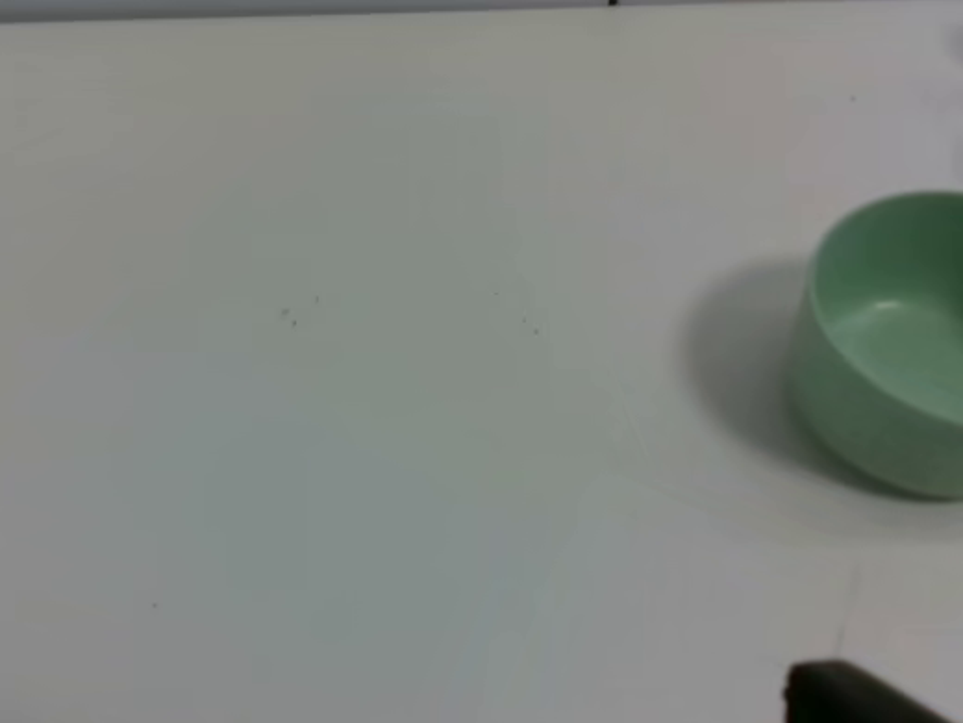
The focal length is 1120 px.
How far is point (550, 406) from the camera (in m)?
0.444
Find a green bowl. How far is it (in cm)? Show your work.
Position in the image: (889, 351)
Edge pixels: (875, 202), (875, 481)
Size in the image = 481 − 202 = 279 px
Actual size ≈ 10.6 cm
Depth = focal length × actual size ÷ size in the image = 1120 × 10.6 ÷ 279 = 42.6 cm
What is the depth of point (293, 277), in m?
0.488
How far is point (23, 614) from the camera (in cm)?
38.6
